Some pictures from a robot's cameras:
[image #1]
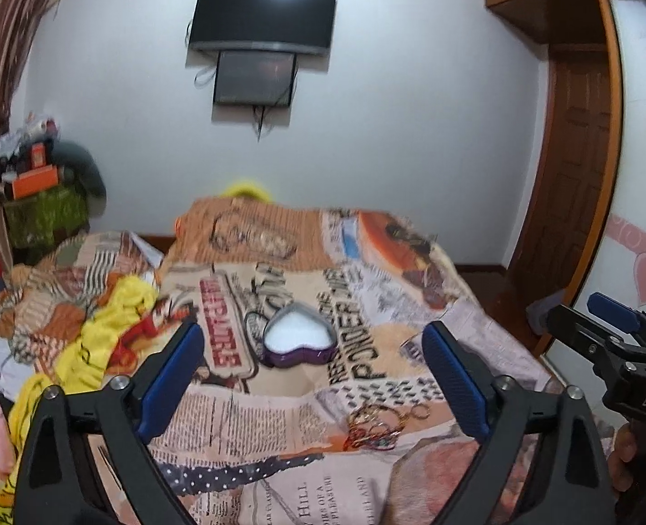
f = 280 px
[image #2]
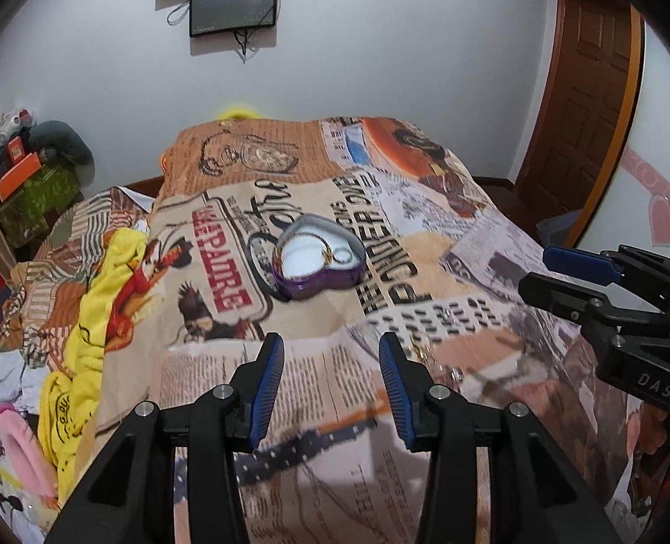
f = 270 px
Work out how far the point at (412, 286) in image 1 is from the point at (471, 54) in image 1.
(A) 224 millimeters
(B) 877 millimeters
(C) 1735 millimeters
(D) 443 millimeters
(C) 1735 millimeters
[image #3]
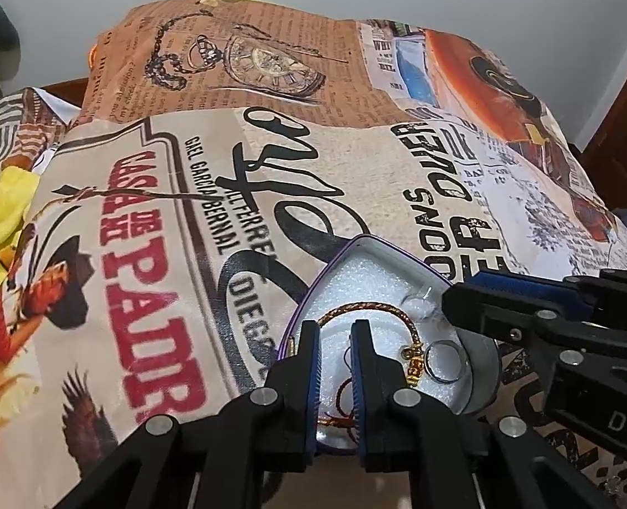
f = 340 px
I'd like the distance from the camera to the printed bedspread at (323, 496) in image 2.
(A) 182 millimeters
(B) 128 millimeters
(B) 128 millimeters
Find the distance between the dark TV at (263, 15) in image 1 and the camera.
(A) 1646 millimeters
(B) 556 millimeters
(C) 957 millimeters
(C) 957 millimeters
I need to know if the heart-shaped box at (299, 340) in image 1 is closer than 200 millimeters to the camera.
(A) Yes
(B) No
(B) No
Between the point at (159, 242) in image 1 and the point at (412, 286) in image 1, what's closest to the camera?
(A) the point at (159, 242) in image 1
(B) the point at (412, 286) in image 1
(B) the point at (412, 286) in image 1
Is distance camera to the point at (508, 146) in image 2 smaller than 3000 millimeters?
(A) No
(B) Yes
(B) Yes
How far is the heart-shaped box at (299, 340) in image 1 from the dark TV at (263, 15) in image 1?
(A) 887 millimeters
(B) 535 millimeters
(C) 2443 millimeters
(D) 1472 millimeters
(D) 1472 millimeters
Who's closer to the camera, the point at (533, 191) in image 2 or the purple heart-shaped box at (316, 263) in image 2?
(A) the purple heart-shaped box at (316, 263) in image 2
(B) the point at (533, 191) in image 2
(A) the purple heart-shaped box at (316, 263) in image 2
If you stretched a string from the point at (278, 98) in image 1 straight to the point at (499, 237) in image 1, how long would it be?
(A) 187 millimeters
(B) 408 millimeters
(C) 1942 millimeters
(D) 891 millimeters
(C) 1942 millimeters
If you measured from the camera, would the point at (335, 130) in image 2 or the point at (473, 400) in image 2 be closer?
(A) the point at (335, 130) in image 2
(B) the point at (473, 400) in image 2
(B) the point at (473, 400) in image 2
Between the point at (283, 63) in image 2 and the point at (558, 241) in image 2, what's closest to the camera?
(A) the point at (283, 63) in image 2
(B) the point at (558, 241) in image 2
(A) the point at (283, 63) in image 2
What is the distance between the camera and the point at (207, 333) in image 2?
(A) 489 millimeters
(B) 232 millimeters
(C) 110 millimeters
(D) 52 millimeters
(B) 232 millimeters
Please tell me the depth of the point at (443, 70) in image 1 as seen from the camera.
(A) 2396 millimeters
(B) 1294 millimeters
(B) 1294 millimeters
